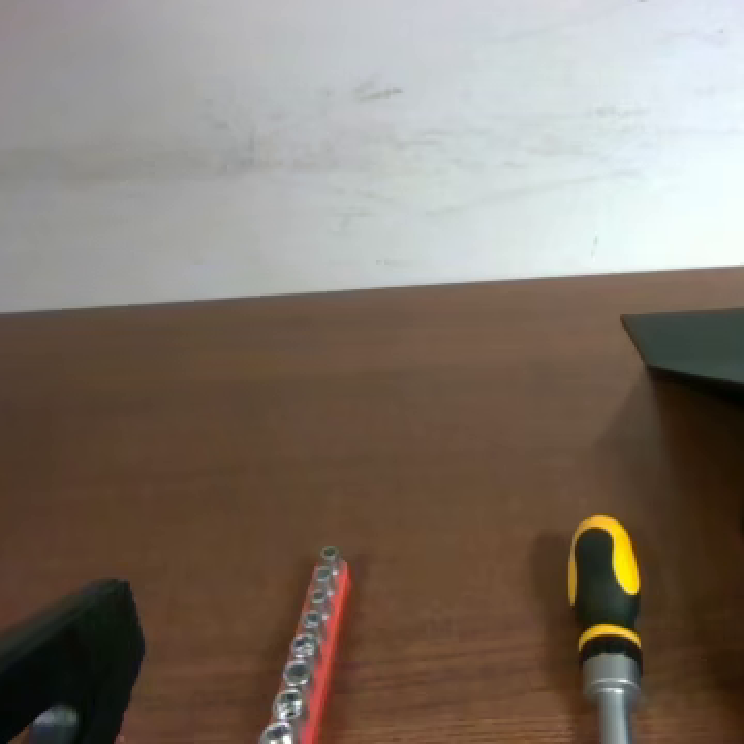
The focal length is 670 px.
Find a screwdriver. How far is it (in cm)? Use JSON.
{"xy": [604, 565], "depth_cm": 28.7}
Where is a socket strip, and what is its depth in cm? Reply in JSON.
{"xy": [304, 678], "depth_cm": 25.5}
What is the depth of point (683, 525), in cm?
34.5
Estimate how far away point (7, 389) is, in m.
0.491
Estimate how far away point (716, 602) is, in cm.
30.3
